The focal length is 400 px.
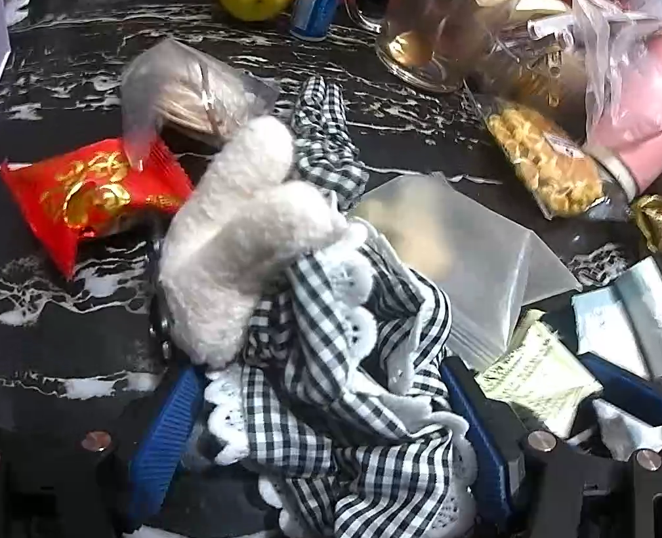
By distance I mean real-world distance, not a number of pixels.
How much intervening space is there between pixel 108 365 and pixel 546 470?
126 millimetres

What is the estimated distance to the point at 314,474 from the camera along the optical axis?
10.2 cm

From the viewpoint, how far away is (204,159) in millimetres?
169

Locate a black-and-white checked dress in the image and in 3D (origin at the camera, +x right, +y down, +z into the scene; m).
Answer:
(348,368), at (0.004, 0.023, 0.092)

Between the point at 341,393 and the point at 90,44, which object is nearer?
the point at 341,393

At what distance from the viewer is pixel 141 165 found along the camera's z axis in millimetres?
128

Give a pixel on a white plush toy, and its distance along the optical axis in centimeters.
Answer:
(236, 237), 9.4 centimeters

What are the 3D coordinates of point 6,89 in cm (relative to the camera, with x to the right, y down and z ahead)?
(-18.2, -10.0, 15.5)

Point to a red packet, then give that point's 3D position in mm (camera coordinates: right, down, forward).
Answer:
[94, 189], at (-76, -25, 112)

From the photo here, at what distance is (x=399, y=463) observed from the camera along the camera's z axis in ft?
0.29

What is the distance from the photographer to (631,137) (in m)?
0.22

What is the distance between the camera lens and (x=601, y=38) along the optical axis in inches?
6.96

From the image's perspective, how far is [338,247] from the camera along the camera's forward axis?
0.322ft

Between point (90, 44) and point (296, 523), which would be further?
point (90, 44)

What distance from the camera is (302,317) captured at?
93mm

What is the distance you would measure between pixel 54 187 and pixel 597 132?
31.7cm

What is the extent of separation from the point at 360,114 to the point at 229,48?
95 mm

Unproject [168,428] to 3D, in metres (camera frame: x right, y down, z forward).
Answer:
(-0.039, 0.039, 0.086)

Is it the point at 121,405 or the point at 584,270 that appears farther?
the point at 584,270
